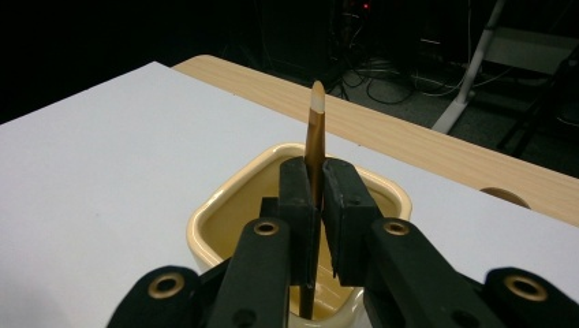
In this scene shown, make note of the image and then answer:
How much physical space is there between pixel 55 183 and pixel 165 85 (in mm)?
210

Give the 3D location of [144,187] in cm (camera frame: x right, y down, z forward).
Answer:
(-14.6, 2.5, 29.8)

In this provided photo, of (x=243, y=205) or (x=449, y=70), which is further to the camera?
(x=449, y=70)

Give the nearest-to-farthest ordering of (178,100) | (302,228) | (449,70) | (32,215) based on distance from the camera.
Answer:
(302,228)
(32,215)
(178,100)
(449,70)

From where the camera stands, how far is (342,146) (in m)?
0.330

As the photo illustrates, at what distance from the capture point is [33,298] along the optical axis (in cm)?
22.0

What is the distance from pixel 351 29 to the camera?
1.722 meters

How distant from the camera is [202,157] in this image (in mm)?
327

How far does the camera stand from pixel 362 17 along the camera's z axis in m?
1.718

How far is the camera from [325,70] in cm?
156.2

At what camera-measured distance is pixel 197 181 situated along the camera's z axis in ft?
0.990

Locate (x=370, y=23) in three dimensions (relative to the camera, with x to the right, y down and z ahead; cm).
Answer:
(49.1, -83.8, 177.5)

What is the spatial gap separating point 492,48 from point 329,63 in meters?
0.725

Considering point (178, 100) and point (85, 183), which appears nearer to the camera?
point (85, 183)

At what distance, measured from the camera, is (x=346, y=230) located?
0.253ft

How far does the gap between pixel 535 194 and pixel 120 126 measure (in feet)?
1.557

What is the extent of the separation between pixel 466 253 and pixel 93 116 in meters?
0.454
